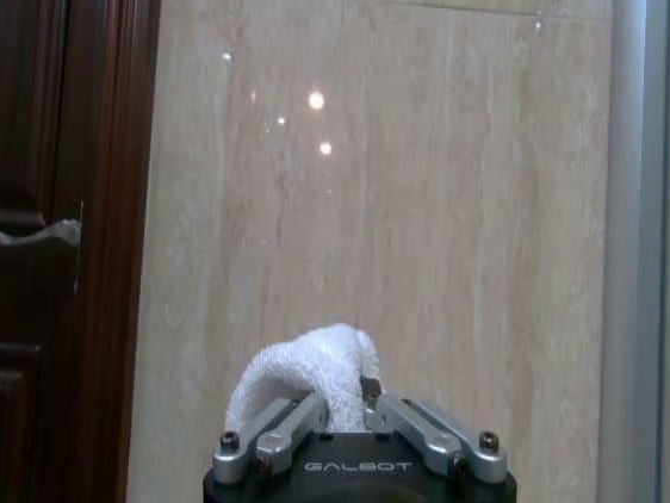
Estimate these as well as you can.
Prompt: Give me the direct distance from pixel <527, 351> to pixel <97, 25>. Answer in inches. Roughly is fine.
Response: Close to 25 in.

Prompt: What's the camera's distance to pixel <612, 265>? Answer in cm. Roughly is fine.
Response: I'd say 41 cm.

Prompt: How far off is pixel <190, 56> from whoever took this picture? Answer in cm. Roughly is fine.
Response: Pixel <190, 56> sits about 44 cm away.

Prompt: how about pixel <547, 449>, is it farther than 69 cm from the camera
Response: Nope

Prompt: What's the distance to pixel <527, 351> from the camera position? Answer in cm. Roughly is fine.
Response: Close to 41 cm.

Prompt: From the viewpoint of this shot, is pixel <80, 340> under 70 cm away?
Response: Yep

